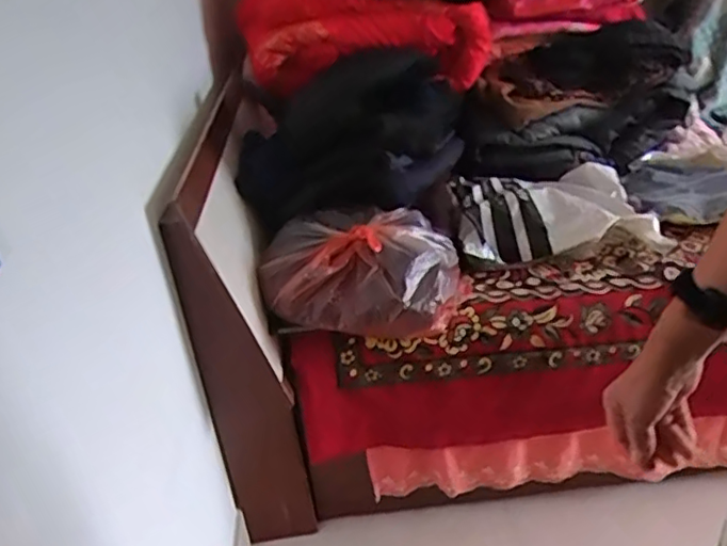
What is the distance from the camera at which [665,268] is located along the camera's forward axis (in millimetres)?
1339

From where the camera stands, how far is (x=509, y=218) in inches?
56.33

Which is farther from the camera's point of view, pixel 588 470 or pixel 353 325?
pixel 588 470

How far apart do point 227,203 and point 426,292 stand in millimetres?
409

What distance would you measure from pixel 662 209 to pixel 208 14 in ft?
4.23

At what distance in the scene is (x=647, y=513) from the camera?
4.472 ft

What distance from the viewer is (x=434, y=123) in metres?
1.45

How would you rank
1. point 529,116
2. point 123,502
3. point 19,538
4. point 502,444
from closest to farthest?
point 19,538, point 123,502, point 502,444, point 529,116

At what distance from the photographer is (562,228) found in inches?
53.94

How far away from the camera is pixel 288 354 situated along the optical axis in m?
1.24

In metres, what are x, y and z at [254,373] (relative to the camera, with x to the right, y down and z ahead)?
(-0.239, 0.220, 1.403)

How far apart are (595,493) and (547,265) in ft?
1.75

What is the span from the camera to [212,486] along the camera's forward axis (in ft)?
4.57

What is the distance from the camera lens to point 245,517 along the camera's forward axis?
142.5 centimetres

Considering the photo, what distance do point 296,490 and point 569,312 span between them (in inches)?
29.29

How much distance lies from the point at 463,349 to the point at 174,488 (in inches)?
26.31

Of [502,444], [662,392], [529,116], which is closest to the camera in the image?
[662,392]

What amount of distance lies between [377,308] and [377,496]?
0.52 meters

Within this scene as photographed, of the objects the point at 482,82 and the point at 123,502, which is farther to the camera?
the point at 482,82

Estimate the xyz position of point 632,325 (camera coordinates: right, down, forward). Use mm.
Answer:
(532, 104, 1268)

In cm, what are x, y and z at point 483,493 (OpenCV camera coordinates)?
(27.2, 49.9, 145.4)

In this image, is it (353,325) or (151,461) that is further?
(151,461)

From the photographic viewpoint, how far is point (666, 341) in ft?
1.88
